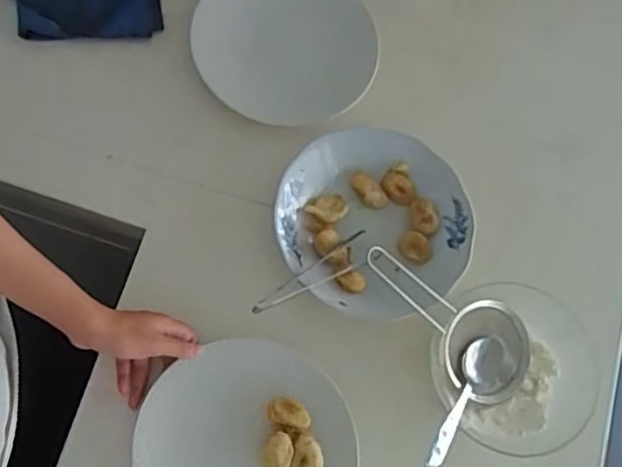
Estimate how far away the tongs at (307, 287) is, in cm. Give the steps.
Edge pixels: (253, 314), (366, 232)
Real size ≈ 13.3 cm
Size in the image = √((366 − 253)² + (314 − 232)²) = 140 px
Focal length ≈ 640 px
Distance from the camera = focal length × real size / size in the image = 640 × 13.3 / 140 = 60.8 cm
